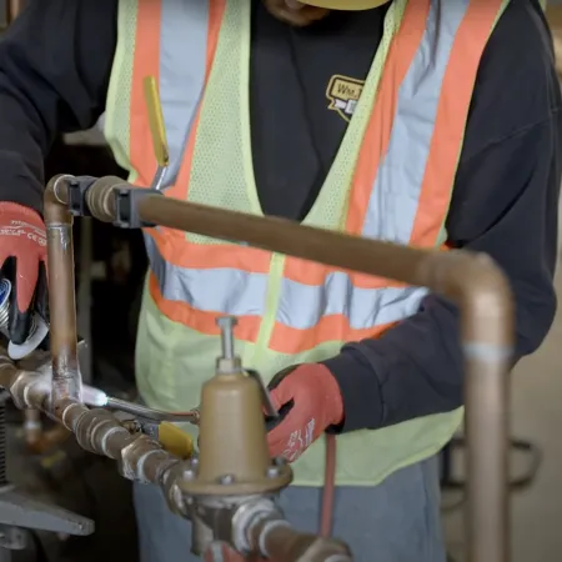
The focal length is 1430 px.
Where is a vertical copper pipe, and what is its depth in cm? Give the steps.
Position in the image: (61, 294)
Edges: (56, 176), (69, 399)
Size in the image = √((69 − 56)² + (399 − 176)²) = 223 px
Actual size ≈ 24.9 cm
Distance = focal length × actual size ÷ size in the image = 1430 × 24.9 ÷ 223 = 159.7 cm
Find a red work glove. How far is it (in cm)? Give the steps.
Position in the image: (304, 410)
Edges: (282, 456), (324, 366)
Size in the image = √((324 − 282)² + (456 − 366)²) = 99 px
Actual size ≈ 11.7 cm
Distance = focal length × actual size ÷ size in the image = 1430 × 11.7 ÷ 99 = 169.0 cm
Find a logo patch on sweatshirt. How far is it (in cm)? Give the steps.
Position in the image: (344, 95)
Edges: (344, 119), (345, 76)
Size in the image = √((345 − 344)² + (119 − 76)²) = 43 px
Actual size ≈ 5.6 cm
Distance = focal length × actual size ÷ size in the image = 1430 × 5.6 ÷ 43 = 186.2 cm
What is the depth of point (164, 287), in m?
1.932
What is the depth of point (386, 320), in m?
1.881
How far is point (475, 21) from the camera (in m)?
1.800
